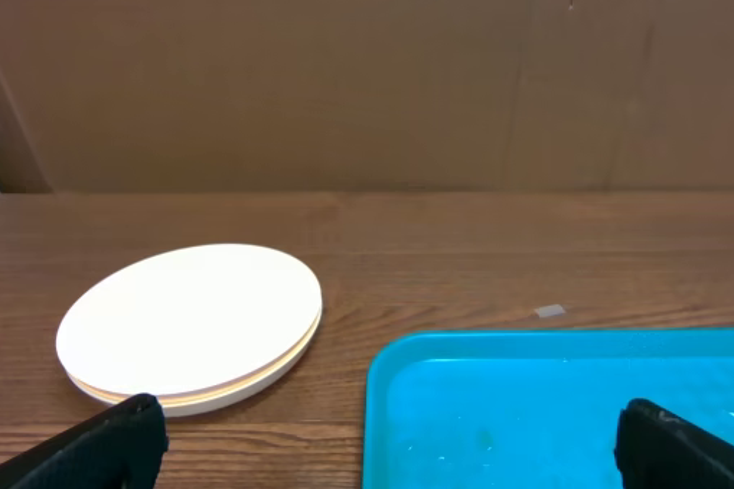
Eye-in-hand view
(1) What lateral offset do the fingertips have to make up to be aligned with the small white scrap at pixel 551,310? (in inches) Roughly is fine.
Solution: Right: 5 inches.
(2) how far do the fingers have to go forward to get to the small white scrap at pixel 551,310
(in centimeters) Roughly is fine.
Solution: About 27 centimeters.
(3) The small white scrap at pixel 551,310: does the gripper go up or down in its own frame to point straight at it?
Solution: Down.
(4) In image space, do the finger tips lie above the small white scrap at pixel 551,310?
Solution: No.
